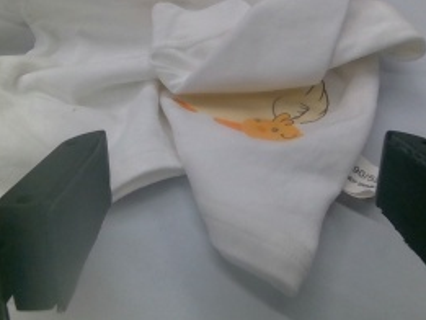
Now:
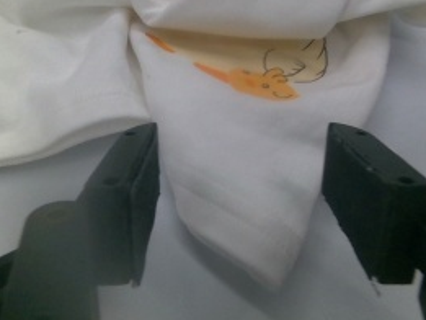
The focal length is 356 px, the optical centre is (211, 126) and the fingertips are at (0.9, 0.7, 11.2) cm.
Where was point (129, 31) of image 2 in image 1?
[160, 99]
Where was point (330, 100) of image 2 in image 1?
[329, 135]
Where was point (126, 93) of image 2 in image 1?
[162, 150]
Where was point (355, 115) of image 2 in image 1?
[351, 145]
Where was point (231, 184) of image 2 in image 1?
[251, 213]
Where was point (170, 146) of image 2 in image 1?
[200, 187]
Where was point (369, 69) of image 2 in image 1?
[362, 104]
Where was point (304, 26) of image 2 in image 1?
[300, 77]
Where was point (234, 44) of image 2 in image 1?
[246, 98]
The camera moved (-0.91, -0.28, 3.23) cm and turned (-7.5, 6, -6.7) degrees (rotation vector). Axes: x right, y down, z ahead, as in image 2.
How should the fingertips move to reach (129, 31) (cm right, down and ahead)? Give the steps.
Match in image 1: (160, 99)
Lens distortion: small, but the parallax is too slight for a reliable depth
Estimated depth ≈ 16.9 cm
Right of the camera = (x − centre x) × depth / focal length = (129 − 211) × 16.9 / 356 = -3.9 cm
Down from the camera = (y − centre y) × depth / focal length = (31 − 126) × 16.9 / 356 = -4.5 cm
Offset = (right, down, depth) − fingertips = (-3.9, -4.5, 16.9) − (0.9, 0.7, 11.2) = (-4.8, -5.2, 5.7) cm
Would closing now pinch that exact spot? no
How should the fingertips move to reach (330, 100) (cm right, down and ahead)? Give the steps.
Match in image 1: (329, 135)
Lens distortion: small
Without the rotation = (329, 135) rotated by (7.5, -6, 6.7) degrees = (290, 100)
Parallax in x = 290 − 330 = -40 px
Pixels from centre = 290 − 211 = 79 px
Depth = (focal length × move right − pixels from centre × move ahead) / parallax = (356 × (-0.91) − 79 × 3.23) / (-40) = (-323.96 − 255.17) / (-40) = -579.13 / (-40) = 14.5 cm
Right of the camera = (x − centre x) × depth / focal length = (330 − 211) × 14.5 / 356 = 4.8 cm
Down from the camera = (y − centre y) × depth / focal length = (100 − 126) × 14.5 / 356 = -1.1 cm
Offset = (right, down, depth) − fingertips = (4.8, -1.1, 14.5) − (0.9, 0.7, 11.2) = (3.9, -1.8, 3.3) cm
Would closing now pinch that exact spot? no
